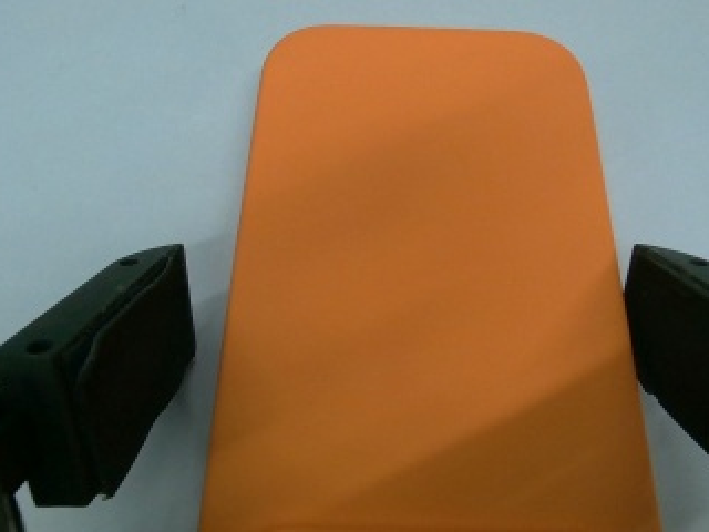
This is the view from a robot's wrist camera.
<question>At what distance from the camera does the point at x=654, y=120 appear?</question>
<answer>roughly 11.7 cm</answer>
<question>I want to know how far the orange case located at x=419, y=289 is from the camera.</question>
<answer>roughly 8.4 cm</answer>
<question>Compute the norm of the vector from the orange case located at x=419, y=289 to the point at x=304, y=185.</question>
<answer>roughly 3.0 cm</answer>
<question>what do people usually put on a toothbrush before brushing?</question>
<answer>toothpaste</answer>
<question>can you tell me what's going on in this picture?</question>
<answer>a flat orange object with rounded corners takes up most of the view, lying on a plain pale surface. two black gripper fingers sit on either side of it, and a soft shadow falls across its lower right part.</answer>
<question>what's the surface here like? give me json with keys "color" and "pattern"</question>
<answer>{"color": "pale bluish white", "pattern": "plain"}</answer>
<question>So how far is the point at x=435, y=100 from the point at x=457, y=118?</question>
<answer>roughly 0.6 cm</answer>
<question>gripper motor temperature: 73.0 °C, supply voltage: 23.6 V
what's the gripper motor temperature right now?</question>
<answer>the gripper motor is at 73.0 °C.</answer>
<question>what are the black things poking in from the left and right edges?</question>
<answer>they look like the fingers of the gripper.</answer>
